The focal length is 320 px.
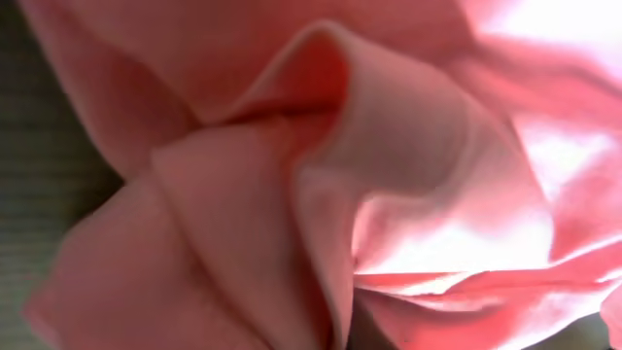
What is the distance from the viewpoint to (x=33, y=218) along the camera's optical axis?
6.0 centimetres

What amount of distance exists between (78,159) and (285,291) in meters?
0.05

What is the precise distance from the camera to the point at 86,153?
5.7cm

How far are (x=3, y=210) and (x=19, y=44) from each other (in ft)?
0.10

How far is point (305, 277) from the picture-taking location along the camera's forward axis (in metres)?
0.07

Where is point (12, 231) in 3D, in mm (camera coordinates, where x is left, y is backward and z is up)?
(58, -60, -11)

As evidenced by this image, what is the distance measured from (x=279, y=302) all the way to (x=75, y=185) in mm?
47

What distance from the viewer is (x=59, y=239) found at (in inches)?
2.53

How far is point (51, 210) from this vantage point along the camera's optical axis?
6.0 cm

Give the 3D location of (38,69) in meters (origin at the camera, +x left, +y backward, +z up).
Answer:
(0.042, -0.048, 0.016)

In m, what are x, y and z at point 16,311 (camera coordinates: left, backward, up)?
(0.067, -0.071, -0.031)

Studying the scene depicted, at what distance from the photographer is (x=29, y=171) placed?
55 millimetres

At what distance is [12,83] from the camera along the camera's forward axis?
1.87 inches

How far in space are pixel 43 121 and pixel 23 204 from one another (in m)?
0.02

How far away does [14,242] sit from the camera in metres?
0.06

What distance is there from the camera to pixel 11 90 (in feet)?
0.16
